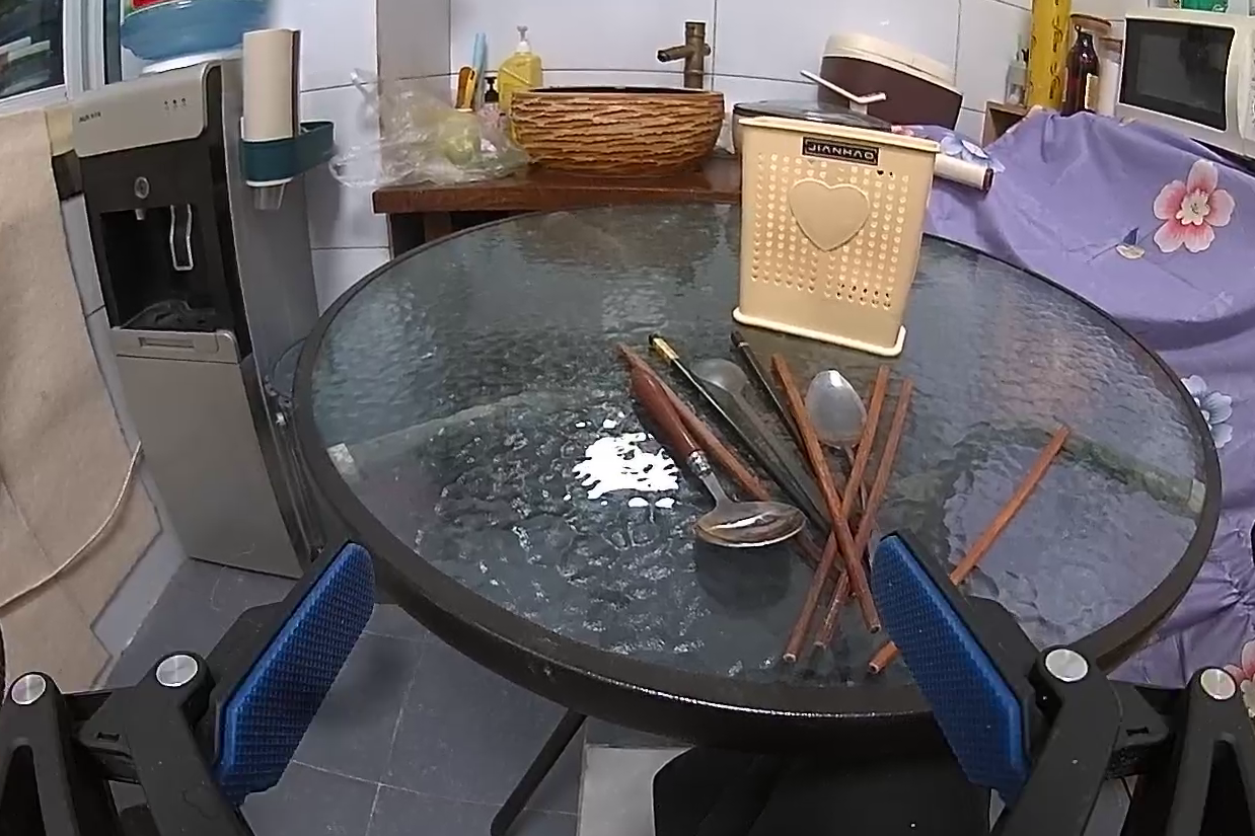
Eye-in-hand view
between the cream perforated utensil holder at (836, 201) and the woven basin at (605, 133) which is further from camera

the woven basin

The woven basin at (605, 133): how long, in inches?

around 14.1 in

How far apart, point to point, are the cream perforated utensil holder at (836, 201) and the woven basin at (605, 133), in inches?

around 24.2 in

